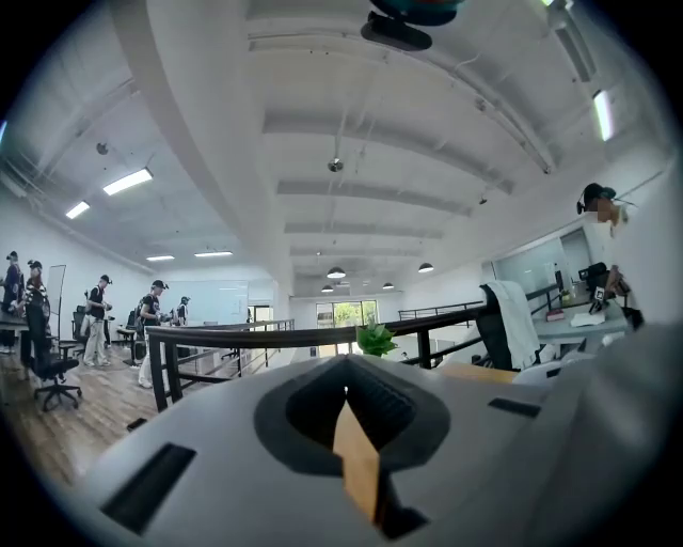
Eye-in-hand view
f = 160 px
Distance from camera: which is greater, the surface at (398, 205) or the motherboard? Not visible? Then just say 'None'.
None
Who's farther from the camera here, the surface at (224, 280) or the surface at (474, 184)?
the surface at (224, 280)
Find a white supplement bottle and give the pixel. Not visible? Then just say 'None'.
None
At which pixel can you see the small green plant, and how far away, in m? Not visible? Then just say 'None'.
(376, 340), 0.47 m
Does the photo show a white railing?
no
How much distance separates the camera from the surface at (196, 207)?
about 2.83 m
